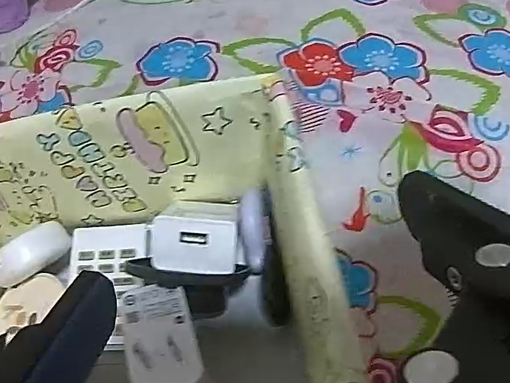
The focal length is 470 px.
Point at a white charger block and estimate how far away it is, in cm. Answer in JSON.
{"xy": [189, 235], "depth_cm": 20.7}
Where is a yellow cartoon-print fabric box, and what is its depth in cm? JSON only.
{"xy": [117, 159], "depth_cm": 22.5}
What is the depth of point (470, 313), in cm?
6.9
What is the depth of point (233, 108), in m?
0.22
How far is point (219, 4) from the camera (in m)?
0.47
